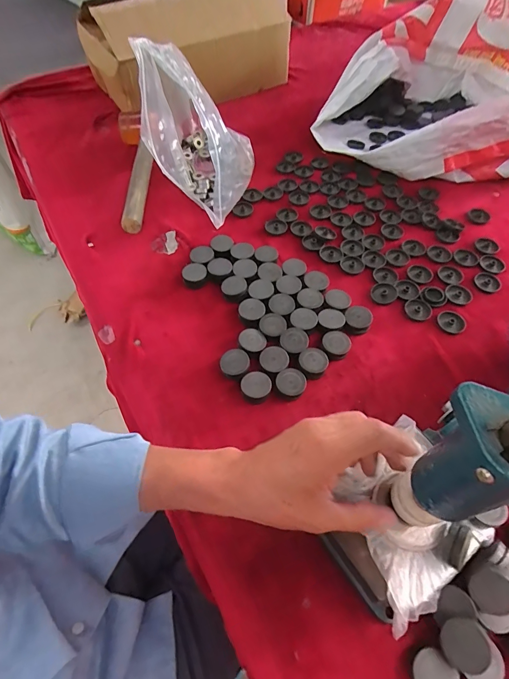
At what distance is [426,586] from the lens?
0.291 meters

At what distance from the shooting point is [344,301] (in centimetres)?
47.3

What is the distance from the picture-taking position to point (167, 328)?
1.539ft

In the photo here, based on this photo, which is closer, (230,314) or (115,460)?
(115,460)

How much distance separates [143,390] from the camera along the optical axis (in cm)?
42.3

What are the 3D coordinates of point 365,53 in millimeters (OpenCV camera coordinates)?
(207, -532, 691)

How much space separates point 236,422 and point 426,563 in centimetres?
20.9

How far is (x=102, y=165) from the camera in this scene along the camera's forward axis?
2.538ft

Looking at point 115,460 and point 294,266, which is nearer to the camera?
point 115,460

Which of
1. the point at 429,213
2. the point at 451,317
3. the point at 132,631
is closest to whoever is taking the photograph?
the point at 132,631

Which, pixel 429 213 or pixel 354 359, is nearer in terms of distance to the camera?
pixel 354 359

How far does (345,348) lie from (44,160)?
791 mm

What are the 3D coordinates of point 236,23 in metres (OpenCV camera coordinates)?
(-0.040, -0.694, 0.815)

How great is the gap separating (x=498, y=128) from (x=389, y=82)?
28.2 cm

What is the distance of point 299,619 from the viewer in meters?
0.305

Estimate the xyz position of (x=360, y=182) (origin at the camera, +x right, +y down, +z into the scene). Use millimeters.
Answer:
(179, -266, 629)

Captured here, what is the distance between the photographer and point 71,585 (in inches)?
15.22

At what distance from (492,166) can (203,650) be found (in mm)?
797

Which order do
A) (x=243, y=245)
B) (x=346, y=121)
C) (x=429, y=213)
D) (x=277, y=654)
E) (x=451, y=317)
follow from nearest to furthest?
(x=277, y=654) < (x=451, y=317) < (x=243, y=245) < (x=429, y=213) < (x=346, y=121)

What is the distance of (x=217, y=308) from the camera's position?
0.475m

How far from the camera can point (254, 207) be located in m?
0.593

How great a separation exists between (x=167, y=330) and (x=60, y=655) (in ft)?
1.063

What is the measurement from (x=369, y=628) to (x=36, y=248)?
1774 mm
